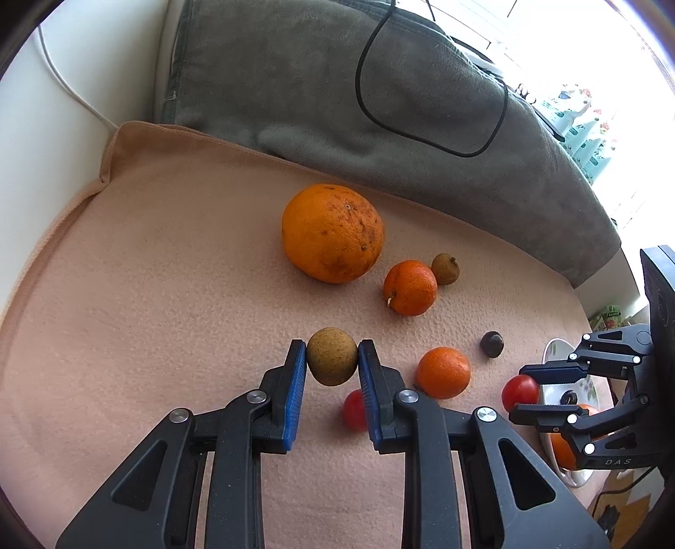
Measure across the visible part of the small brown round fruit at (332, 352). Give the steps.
Actual size ≈ 2.8 cm
Endpoints: (332, 327), (332, 386)
Apparent size = 386 − 327 = 59 px
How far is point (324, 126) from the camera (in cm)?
22.2
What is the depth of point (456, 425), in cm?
6.7
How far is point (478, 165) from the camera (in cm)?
22.5
